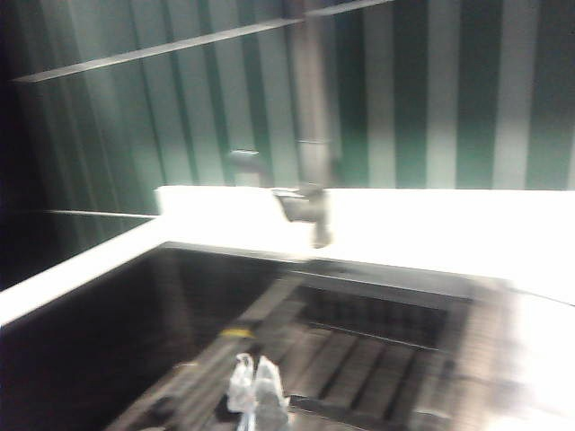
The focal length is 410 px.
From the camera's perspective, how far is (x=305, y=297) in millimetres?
483

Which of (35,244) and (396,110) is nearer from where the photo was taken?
(396,110)

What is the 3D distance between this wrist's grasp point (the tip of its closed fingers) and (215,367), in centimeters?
28.8

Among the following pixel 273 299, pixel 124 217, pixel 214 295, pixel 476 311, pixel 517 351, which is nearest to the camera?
pixel 517 351

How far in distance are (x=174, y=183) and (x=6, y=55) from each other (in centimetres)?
54.5

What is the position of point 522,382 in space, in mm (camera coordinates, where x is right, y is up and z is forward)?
(159, -117, 283)

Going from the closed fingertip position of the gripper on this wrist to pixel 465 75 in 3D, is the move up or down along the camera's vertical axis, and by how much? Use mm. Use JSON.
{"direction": "up", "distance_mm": 198}

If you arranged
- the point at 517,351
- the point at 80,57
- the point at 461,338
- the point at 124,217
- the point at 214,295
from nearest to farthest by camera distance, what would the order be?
the point at 517,351 < the point at 461,338 < the point at 214,295 < the point at 80,57 < the point at 124,217

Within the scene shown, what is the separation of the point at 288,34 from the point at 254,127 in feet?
0.490

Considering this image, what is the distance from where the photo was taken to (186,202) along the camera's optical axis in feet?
2.523

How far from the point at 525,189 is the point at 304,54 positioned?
0.306 metres

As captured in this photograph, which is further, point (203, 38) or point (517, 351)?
point (203, 38)

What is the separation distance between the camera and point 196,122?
2.331 feet

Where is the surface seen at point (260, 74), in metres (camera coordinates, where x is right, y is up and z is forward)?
(-0.049, 0.211, 0.616)

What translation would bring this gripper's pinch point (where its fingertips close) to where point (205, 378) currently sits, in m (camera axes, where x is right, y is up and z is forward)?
(-0.066, -0.103, 0.254)

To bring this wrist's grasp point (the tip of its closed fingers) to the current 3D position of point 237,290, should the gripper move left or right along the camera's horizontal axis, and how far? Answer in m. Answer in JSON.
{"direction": "left", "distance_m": 0.069}

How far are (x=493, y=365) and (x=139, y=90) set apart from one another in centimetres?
70.9

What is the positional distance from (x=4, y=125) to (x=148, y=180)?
45.8 cm

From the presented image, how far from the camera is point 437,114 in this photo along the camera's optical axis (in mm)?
508

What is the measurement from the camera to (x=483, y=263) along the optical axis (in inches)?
17.78

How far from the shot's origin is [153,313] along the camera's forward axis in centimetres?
60.8

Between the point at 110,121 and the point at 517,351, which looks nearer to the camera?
the point at 517,351

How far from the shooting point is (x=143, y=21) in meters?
0.696

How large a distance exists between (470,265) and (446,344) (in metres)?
0.095

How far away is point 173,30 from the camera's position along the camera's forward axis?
0.669 meters

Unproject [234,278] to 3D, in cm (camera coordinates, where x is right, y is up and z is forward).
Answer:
(-8.1, -9.1, 57.3)

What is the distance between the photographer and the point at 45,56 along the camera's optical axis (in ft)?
2.826
